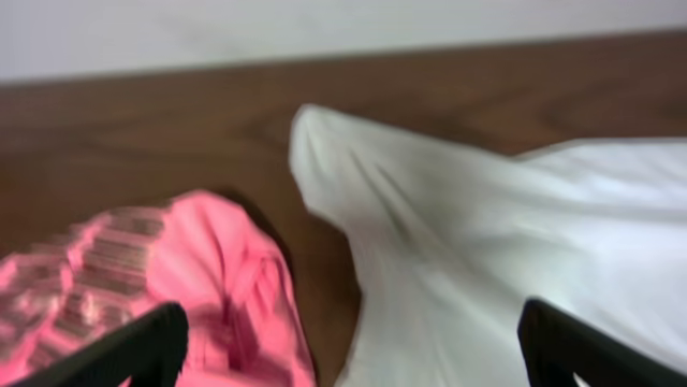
Would the gripper have to move left or right to meet the white fabric at <480, 229>?
Right.
Tell me whether the jaws would still fall short of the white fabric at <480, 229> once pushed 10 cm along their axis. Return a boolean.
True
